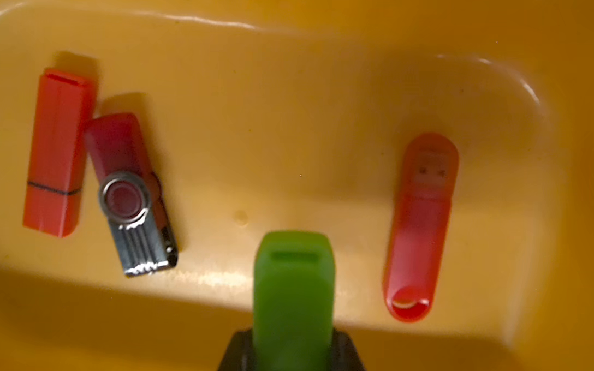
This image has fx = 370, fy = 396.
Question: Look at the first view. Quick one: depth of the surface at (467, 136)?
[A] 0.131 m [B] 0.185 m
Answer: A

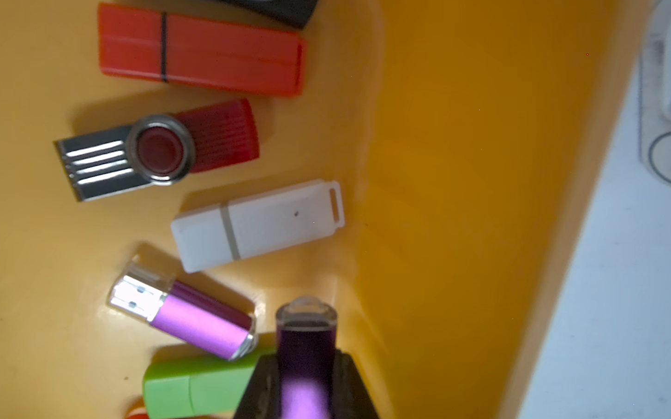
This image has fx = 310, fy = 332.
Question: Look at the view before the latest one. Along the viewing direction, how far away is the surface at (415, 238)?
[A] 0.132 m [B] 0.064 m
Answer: A

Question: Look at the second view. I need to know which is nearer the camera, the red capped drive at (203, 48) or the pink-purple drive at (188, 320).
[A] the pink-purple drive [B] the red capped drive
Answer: B

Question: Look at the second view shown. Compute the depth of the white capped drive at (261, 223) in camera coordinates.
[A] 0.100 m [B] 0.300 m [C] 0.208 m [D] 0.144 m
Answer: A

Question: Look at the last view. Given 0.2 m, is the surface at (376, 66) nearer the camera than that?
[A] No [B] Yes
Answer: B

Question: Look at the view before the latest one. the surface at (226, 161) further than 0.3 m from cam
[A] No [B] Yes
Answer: A

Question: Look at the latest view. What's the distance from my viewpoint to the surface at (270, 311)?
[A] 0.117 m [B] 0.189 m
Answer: A

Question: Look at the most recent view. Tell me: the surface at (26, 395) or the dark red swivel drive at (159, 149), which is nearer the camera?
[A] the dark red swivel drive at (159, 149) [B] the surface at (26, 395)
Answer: A

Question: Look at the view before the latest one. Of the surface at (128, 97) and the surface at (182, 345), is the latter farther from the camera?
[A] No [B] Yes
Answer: B

